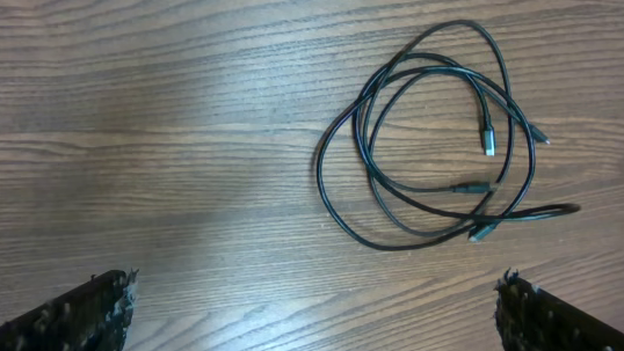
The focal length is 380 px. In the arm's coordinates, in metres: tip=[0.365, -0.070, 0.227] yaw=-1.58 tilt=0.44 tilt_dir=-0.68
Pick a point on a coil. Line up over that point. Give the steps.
Coil: at (445, 188)
Going straight down, the gripper lands at: (239, 169)
Gap right in the picture ≈ 0.201 m
Gap up in the picture ≈ -0.024 m
Picture right, in the arm's axes = (cos(yaw), sin(yaw)) = (cos(-1.58), sin(-1.58)) = (-0.009, -1.000)
Picture up, in the arm's axes = (-sin(yaw), cos(yaw)) = (1.000, -0.009)
Move = gap right × picture right + gap up × picture up = 0.201 × (-0.009, -1.000) + (-0.024) × (1.000, -0.009) = (-0.026, -0.201) m
New position = tip + move = (0.365, -0.070) + (-0.026, -0.201) = (0.339, -0.271) m
Length of the move = √((-0.026)² + (-0.201)²) = 0.203 m
Already lined up (within 0.02 m)? 0.203 ≥ 0.02, so no
